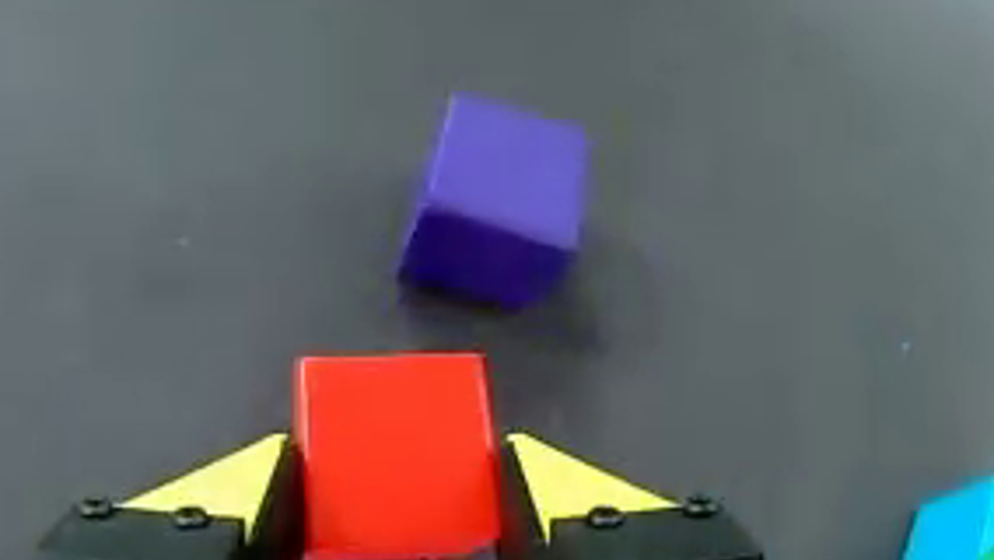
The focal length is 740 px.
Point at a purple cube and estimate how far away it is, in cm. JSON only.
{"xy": [498, 204], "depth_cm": 13.7}
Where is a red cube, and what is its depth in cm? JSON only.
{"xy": [390, 428], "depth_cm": 10.5}
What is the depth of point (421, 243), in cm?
14.6
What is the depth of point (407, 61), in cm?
19.4
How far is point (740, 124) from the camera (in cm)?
20.7
